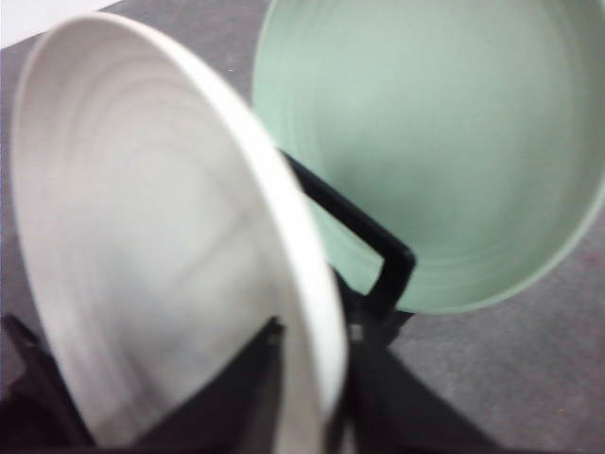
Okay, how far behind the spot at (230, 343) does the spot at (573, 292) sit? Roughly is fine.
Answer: My estimate is 13 centimetres.
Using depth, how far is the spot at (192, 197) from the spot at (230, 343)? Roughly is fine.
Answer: I'd say 5 centimetres.
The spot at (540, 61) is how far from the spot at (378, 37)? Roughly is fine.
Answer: approx 9 centimetres
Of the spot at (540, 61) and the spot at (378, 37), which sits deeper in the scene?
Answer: the spot at (378, 37)
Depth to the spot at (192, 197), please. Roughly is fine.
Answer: It's about 15 centimetres away.
